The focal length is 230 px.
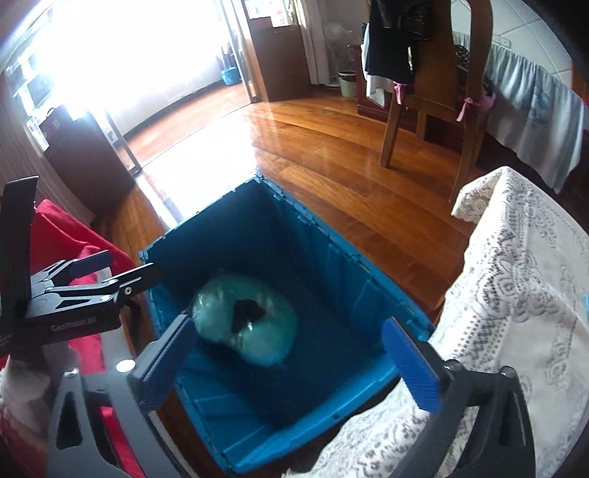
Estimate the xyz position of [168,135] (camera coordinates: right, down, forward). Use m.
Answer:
(-1.316, -1.256, 1.977)

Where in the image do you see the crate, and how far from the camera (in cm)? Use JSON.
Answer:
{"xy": [324, 235], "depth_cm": 43.2}

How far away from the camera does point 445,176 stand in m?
0.867

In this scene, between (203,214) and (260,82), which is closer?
(203,214)

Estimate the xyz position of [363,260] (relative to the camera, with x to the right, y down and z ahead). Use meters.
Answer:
(0.129, 0.015, 0.384)

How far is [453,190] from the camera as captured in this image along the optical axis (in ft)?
2.404

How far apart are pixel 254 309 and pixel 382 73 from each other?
88.0 cm

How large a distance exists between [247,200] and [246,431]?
0.573 m

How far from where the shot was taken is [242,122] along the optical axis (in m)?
1.641

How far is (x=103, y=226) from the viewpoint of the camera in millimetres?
1246

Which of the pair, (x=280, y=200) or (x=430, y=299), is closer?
(x=280, y=200)

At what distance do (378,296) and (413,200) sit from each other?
640 mm

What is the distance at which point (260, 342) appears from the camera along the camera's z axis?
0.522 meters

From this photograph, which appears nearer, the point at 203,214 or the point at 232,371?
the point at 232,371

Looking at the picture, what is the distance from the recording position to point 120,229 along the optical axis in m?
1.146

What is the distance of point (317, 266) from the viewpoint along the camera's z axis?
53.4 cm

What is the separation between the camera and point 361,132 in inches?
47.19

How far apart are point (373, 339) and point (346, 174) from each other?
0.753m
